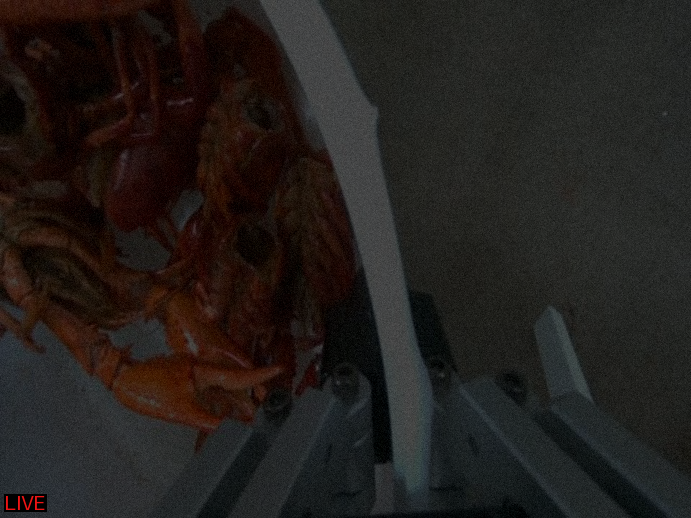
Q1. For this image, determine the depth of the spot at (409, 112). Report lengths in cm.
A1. 69.9

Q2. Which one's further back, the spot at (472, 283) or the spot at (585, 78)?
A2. spot at (472, 283)

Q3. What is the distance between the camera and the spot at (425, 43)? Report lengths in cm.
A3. 66.6

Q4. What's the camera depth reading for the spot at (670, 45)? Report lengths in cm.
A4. 55.9

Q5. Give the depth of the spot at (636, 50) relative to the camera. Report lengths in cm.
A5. 57.3

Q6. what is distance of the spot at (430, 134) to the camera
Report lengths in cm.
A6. 69.4

